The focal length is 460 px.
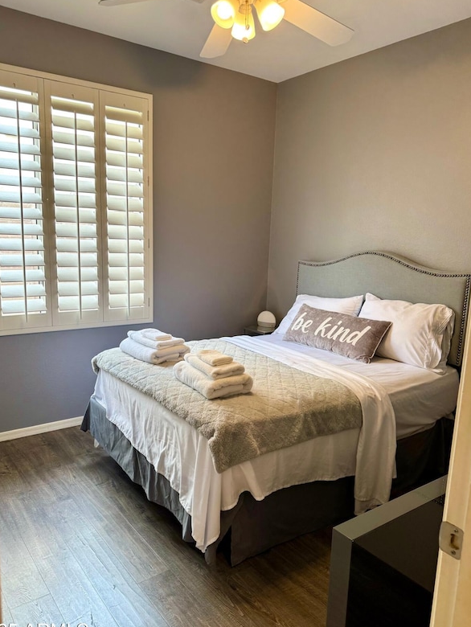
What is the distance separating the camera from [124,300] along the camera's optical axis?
3.66m

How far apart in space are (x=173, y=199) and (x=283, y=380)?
2.01 metres

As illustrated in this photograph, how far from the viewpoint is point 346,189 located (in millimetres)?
3795

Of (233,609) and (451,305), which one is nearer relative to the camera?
(233,609)

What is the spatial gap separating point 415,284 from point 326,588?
6.79ft

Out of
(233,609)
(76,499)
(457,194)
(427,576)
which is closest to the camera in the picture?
(427,576)

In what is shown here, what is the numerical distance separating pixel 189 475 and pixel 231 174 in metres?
2.86

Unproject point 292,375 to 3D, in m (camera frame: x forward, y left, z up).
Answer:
(2.61, -0.32, -0.35)

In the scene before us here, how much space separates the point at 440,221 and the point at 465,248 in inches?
10.7

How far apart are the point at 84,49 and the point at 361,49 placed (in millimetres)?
2013

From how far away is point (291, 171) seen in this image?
4277 millimetres

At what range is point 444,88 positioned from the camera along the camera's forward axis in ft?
10.2

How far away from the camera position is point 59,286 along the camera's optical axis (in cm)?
333

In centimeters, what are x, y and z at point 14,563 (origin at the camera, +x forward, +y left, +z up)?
(209, 101, -114)

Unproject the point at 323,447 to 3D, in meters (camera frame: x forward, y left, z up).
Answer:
(2.28, -0.43, -0.66)

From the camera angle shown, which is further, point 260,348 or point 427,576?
point 260,348

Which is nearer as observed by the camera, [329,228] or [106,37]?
[106,37]

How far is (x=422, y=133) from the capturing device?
10.7 ft

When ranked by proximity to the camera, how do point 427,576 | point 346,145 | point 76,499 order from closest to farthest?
point 427,576
point 76,499
point 346,145

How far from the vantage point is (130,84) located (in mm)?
3507

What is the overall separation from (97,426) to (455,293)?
248cm

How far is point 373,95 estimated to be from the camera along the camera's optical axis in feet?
11.6

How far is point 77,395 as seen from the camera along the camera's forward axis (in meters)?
3.58
